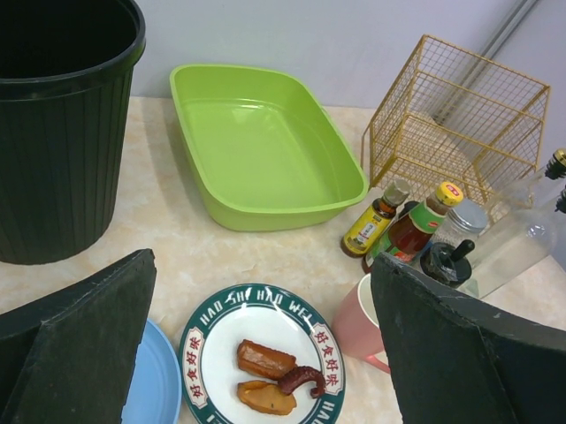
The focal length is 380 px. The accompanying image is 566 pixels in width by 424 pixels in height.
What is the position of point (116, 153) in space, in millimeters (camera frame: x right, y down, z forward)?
(-182, -64, 403)

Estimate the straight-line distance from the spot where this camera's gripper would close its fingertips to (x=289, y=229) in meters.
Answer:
0.46

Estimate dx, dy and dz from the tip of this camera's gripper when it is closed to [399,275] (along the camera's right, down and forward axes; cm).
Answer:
(4.5, 0.0, -2.8)

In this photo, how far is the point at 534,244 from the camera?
48.0 cm

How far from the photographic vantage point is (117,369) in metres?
0.11

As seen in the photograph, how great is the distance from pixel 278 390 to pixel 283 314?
0.335ft

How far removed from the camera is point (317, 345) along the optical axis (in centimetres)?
48.6

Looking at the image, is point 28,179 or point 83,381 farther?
point 28,179

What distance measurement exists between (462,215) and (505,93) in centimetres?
55.8

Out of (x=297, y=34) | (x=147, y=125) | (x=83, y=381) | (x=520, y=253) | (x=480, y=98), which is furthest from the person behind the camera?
(x=480, y=98)

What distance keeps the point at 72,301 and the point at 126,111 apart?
33.6 cm

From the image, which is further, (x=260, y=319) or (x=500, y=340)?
(x=260, y=319)

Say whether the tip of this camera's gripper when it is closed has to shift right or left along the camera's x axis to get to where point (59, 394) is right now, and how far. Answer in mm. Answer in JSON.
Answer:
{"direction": "left", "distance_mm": 38}

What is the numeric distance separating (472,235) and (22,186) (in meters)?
0.54

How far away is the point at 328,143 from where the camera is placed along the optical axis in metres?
0.71

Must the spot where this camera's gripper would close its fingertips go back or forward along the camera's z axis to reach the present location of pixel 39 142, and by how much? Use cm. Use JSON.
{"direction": "forward", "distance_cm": 15.3}

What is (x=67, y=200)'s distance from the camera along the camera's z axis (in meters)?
0.38

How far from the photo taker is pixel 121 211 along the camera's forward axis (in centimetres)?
52.9

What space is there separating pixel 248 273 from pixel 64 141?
299 millimetres

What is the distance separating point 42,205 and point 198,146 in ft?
1.09

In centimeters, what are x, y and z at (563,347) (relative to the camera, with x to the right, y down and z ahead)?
(4.5, 2.2, 6.3)

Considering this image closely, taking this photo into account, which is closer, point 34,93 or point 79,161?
point 34,93

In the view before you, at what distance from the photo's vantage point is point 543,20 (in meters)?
0.84

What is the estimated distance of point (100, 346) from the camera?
0.10 metres

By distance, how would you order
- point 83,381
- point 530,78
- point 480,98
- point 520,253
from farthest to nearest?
point 480,98 > point 530,78 > point 520,253 > point 83,381

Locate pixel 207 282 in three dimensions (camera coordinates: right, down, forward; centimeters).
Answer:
(-10.2, 9.4, 50.5)

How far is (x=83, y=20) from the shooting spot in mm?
396
